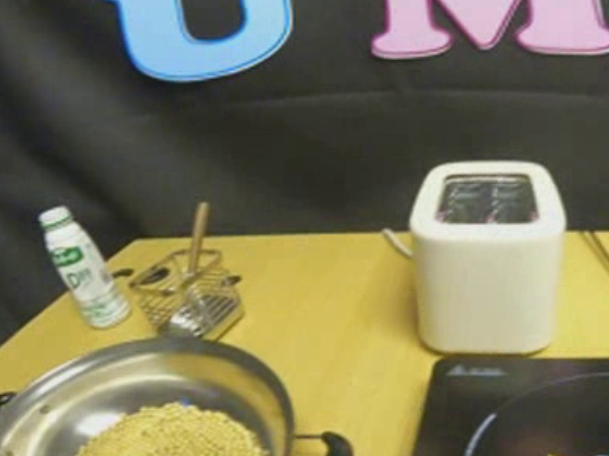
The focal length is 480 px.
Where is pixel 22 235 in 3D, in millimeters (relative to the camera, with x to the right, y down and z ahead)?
(-671, -21, 955)

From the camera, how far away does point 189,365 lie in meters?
0.376

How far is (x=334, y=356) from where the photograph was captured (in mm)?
426

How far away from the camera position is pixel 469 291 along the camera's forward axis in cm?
34.7

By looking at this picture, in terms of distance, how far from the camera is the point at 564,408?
0.833 ft

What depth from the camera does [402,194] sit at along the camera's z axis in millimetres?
739

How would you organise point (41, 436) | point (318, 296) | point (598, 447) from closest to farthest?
point (598, 447) → point (41, 436) → point (318, 296)

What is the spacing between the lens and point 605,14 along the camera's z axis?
50.2cm

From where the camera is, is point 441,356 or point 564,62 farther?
point 564,62

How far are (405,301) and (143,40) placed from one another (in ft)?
2.167

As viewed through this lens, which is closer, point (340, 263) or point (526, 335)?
point (526, 335)

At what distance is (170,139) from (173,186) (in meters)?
0.101

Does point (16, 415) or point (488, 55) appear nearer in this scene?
point (16, 415)

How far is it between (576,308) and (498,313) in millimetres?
132

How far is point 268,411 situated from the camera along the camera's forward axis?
1.026ft

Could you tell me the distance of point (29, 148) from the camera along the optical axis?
2.819 feet

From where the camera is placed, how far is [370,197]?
758 mm

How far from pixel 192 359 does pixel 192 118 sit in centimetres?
53.4

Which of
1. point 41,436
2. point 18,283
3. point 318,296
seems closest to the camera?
point 41,436

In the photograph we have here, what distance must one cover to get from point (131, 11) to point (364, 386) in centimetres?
77.5

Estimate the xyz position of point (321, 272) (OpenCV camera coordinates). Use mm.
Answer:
(21, 63, 594)

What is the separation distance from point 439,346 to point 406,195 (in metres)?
0.397

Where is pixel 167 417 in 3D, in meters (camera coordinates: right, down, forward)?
(-0.118, 0.165, 0.345)
